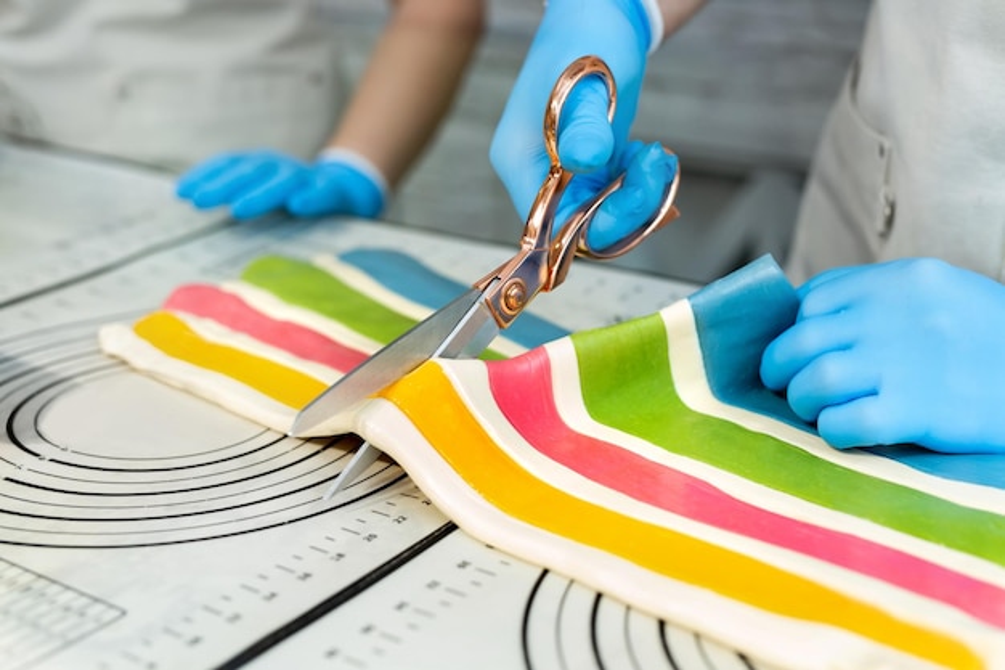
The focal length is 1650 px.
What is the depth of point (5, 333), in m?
0.831
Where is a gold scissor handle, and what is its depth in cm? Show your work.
Position in the image: (543, 211)
Endpoints: (504, 326), (610, 73)
Span in the image = sqrt((610 - 504)^2 + (326 - 73)^2) = 274 px
Real span: about 12.3 cm
Depth = focal length * real span / span in the image = 1650 * 12.3 / 274 = 74.1 cm
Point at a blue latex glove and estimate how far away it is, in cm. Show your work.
Position in the image: (281, 185)
Endpoints: (179, 180), (384, 192)
Span in the image = sqrt((384 - 179)^2 + (192 - 180)^2) = 205 px
Real span: about 12.8 cm
Depth = focal length * real span / span in the image = 1650 * 12.8 / 205 = 103.0 cm
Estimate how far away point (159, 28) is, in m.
1.169
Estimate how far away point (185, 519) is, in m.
0.664
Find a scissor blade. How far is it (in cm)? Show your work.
Position in the image: (405, 357)
Endpoints: (291, 428), (487, 309)
Span in the image = sqrt((487 - 291)^2 + (428 - 309)^2) = 229 px
Real span: about 9.8 cm
Depth = focal length * real span / span in the image = 1650 * 9.8 / 229 = 70.6 cm
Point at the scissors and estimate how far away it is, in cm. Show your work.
Position in the image: (496, 285)
Endpoints: (326, 497), (615, 92)
Span in the image = sqrt((615 - 326)^2 + (497 - 92)^2) = 498 px
Real span: about 21.6 cm
Depth = focal length * real span / span in the image = 1650 * 21.6 / 498 = 71.6 cm
